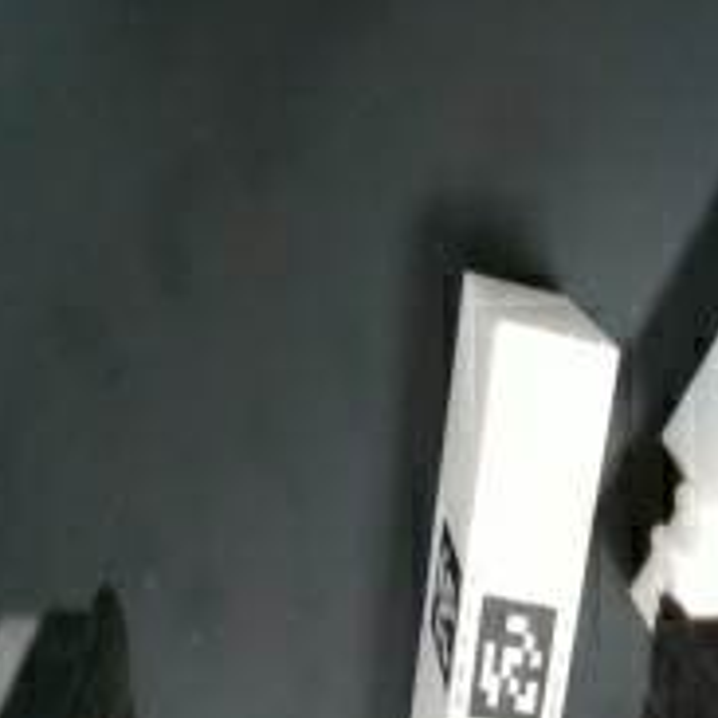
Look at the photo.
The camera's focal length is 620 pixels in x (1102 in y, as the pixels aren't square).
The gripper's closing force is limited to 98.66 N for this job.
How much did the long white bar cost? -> The photo can't tell me that.
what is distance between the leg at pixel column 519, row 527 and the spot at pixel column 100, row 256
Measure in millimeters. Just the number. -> 115
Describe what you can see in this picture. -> A white rectangular bar with black-and-white square tags lies on a dark surface, with part of another white object at the right and dark gripper fingers at the bottom corners.
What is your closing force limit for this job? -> My closing force limit is 98.66 N.
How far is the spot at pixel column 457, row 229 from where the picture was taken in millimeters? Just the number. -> 171
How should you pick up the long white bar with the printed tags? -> Close the fingers on two opposite flat sides of the bar and grip it firmly but gently.
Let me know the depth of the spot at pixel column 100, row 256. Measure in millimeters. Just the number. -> 163
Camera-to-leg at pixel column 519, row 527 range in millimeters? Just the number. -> 154
